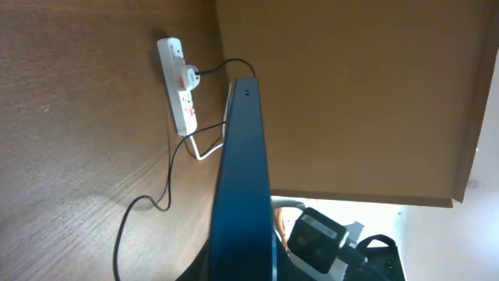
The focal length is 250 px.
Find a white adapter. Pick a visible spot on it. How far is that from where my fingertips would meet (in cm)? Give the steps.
Where the fingertips would meet: at (247, 230), depth ≈ 9.5 cm
White adapter: at (182, 79), depth ≈ 50.5 cm
Ahead = object depth − fingertip depth = 50.5 − 9.5 = 41.0 cm
Right of the fingertips ≈ -13.3 cm
Down from the fingertips ≈ -15.7 cm
Straight-line distance = √(ahead² + right² + down²) = √(41.0² + (-13.3)² + (-15.7)²) = 45.9 cm
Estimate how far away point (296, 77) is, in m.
0.847
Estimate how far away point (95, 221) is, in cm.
34.8
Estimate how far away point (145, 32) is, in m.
0.469
